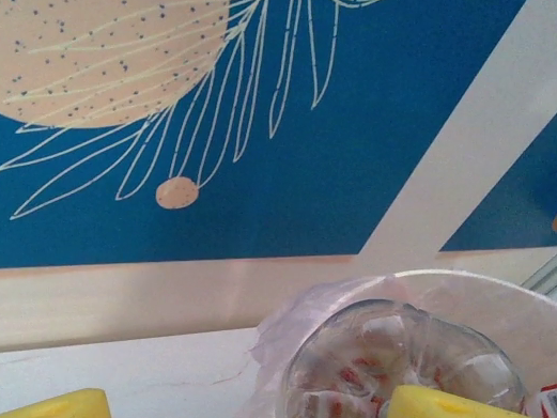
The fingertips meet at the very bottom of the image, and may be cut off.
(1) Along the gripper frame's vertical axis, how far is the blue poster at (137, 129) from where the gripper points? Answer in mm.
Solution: In the gripper's own frame, the vertical correction needed to align with the blue poster at (137, 129) is 22 mm up.
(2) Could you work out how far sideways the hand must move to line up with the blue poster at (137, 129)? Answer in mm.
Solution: The side-to-side move that centers the gripper on the blue poster at (137, 129) is 78 mm to the left.
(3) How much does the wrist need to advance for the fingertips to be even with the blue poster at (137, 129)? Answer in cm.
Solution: Moving straight along its axis, the tool tip reaches the level of the blue poster at (137, 129) after 23.5 cm.
